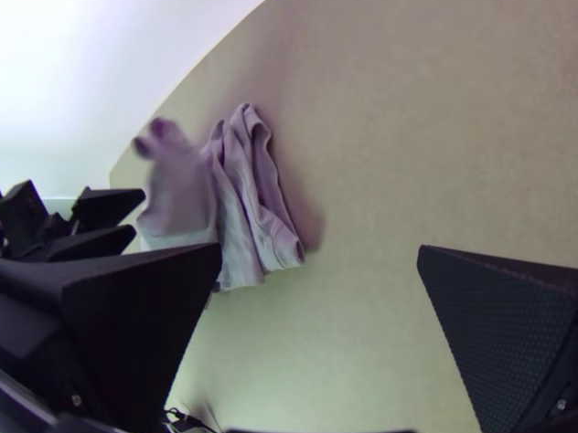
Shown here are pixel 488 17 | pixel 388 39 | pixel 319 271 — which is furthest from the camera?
pixel 319 271

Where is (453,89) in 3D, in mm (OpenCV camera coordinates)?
(110, -83, 178)

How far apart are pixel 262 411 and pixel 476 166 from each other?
40.8 centimetres

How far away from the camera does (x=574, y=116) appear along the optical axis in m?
0.122

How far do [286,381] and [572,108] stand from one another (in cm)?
37.5

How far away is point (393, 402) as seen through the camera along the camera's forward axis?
23.7 centimetres

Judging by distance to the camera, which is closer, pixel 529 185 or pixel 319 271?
pixel 529 185

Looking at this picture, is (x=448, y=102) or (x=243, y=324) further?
(x=243, y=324)

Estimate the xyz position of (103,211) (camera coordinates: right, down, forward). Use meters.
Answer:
(-0.189, 0.001, 0.281)

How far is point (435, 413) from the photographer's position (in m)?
0.208

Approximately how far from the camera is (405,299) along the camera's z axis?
22.3 centimetres

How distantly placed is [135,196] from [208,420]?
1.658 ft

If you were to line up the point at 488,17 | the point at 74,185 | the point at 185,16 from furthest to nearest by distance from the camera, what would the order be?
the point at 74,185 > the point at 185,16 > the point at 488,17

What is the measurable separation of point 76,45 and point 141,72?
0.419ft

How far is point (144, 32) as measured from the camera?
0.335 metres

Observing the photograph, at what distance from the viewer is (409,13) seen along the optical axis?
18.9 cm

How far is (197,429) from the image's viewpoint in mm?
560

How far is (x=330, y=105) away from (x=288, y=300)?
19.4cm

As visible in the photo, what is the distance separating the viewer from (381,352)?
0.242 m

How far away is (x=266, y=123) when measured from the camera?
12.22 inches

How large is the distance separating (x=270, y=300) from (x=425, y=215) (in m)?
0.197

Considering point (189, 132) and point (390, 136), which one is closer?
point (390, 136)

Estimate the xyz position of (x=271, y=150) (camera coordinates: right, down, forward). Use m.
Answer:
(-0.018, -0.066, 0.309)
